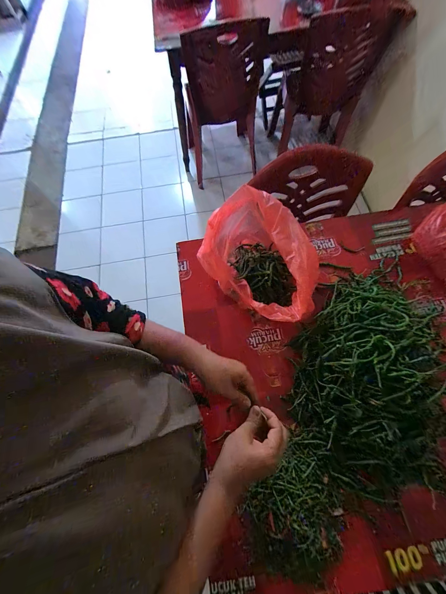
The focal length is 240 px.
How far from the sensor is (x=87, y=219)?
189.6cm

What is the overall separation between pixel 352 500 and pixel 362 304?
1.278ft

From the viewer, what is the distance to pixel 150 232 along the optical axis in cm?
174.3

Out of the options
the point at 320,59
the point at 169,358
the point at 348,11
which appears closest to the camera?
the point at 169,358

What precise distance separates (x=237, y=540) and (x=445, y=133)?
176.7 cm

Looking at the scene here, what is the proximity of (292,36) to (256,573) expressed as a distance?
1.904 m

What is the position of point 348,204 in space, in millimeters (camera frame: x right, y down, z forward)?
(432, -319, 811)

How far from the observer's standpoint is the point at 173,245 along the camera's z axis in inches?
67.86

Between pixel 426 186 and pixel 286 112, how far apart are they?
1464 mm

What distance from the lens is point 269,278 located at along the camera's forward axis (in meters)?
0.571

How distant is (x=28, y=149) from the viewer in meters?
1.907

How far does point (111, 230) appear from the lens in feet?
5.422

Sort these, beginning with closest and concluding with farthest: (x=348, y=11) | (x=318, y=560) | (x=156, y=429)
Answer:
(x=156, y=429), (x=318, y=560), (x=348, y=11)

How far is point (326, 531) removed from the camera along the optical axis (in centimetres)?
43.9

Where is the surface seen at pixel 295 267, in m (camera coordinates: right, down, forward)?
(0.152, -0.062, 0.490)

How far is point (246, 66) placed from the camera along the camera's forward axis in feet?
3.827

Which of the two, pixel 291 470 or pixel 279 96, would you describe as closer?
pixel 291 470

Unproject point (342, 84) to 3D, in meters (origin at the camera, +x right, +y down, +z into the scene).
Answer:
(0.688, -1.220, 1.351)

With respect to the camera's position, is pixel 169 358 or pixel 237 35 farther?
pixel 237 35

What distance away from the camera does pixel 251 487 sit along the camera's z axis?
18.90 inches

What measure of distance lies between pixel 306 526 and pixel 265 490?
0.087 meters

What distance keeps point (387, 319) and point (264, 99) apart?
77.99 inches

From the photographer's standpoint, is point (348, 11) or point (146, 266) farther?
point (146, 266)
